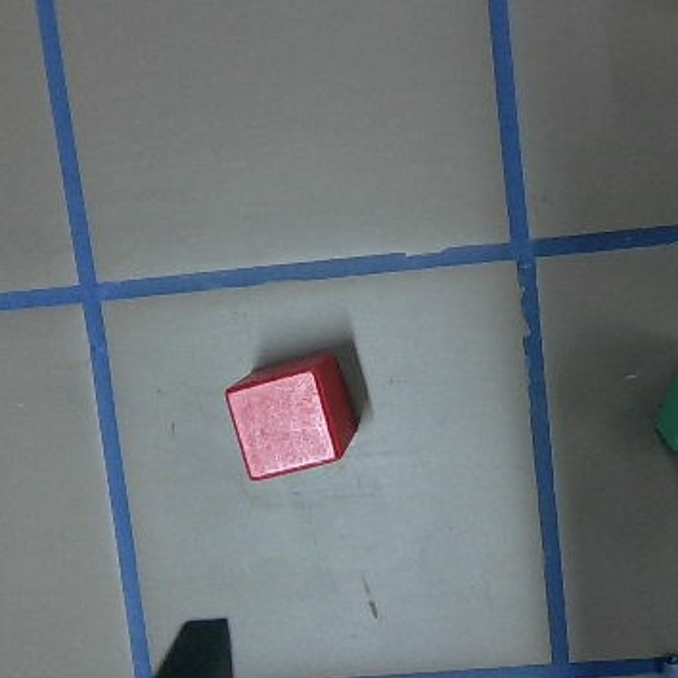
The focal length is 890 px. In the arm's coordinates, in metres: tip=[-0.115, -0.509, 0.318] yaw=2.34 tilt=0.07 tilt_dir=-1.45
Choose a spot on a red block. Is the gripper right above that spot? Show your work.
Red block: pixel (295, 422)
Where the gripper would land: (487, 378)
Offset right in the image ≈ -0.095 m
Offset up in the image ≈ -0.014 m
Image right, in the arm's axes = (cos(yaw), sin(yaw)) = (cos(2.34), sin(2.34)) = (-0.696, 0.718)
Image up, in the arm's axes = (-sin(yaw), cos(yaw)) = (-0.718, -0.696)
Move = offset right * image right + offset up * image up = -0.095 * (-0.696, 0.718) + (-0.014) * (-0.718, -0.696) = (0.076, -0.058) m
Goal = tip + move = (-0.115, -0.509) + (0.076, -0.058) = (-0.039, -0.567) m
Distance to move = sqrt(0.076^2 + (-0.058)^2) = 0.096 m
Lined up (within 0.02 m)? 0.096 >= 0.02, so no
